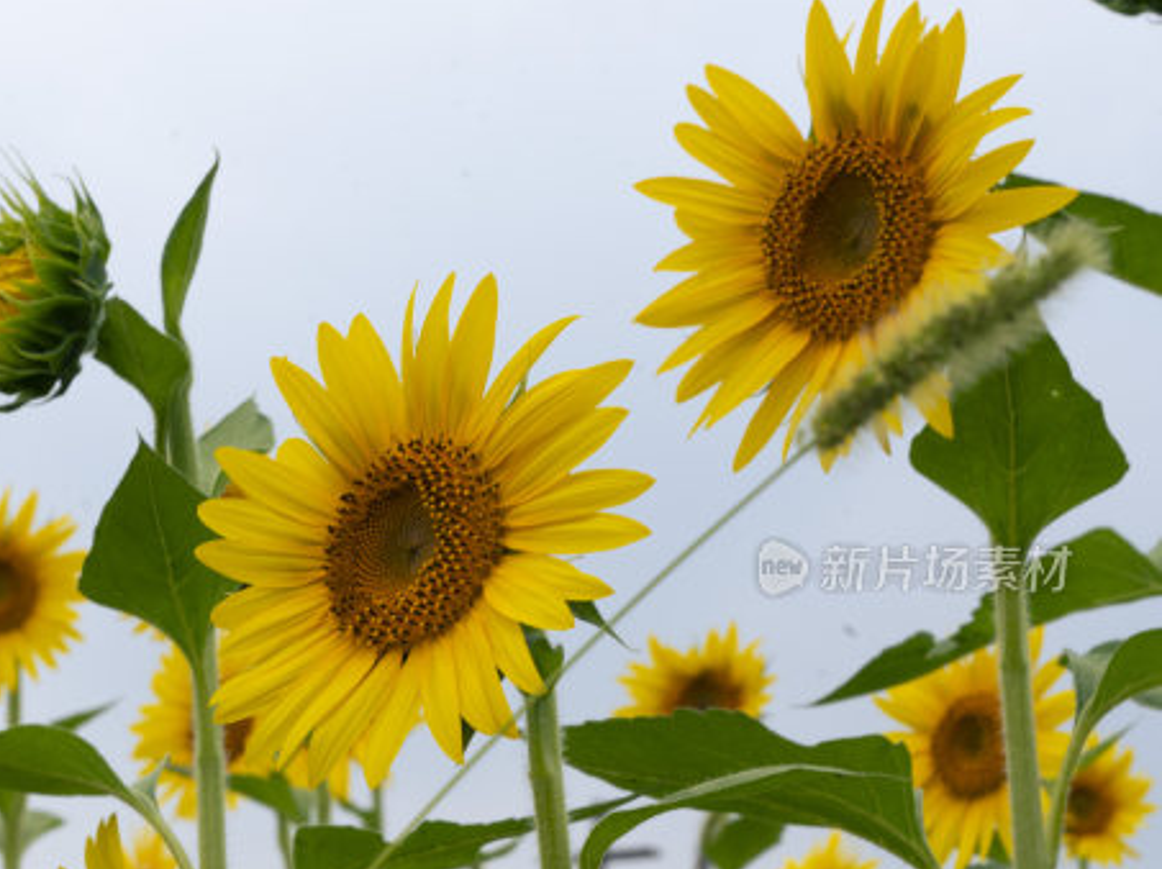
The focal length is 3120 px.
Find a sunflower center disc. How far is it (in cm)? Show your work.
Location: (414, 544)
Opposite edges: (365, 642), (460, 447)
Size in the image = √((460 − 365)² + (642 − 447)²) = 217 px
Actual size ≈ 7.7 cm
Depth = focal length × actual size ÷ size in the image = 3120 × 7.7 ÷ 217 = 110.7 cm
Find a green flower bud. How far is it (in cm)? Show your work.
Location: (24, 293)
Opposite edges: (1, 406), (73, 183)
Size in the image = √((73 − 1)² + (406 − 183)²) = 234 px
Actual size ≈ 9.0 cm
Depth = focal length × actual size ÷ size in the image = 3120 × 9.0 ÷ 234 = 120.0 cm
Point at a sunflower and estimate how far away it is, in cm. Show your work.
Location: (411, 539)
Opposite edges: (268, 760), (555, 324)
Size in the image = √((555 − 268)² + (760 − 324)²) = 522 px
Actual size ≈ 18.4 cm
Depth = focal length × actual size ÷ size in the image = 3120 × 18.4 ÷ 522 = 110.0 cm
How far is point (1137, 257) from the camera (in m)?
1.13
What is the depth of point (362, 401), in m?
1.11
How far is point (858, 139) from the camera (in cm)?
114.5
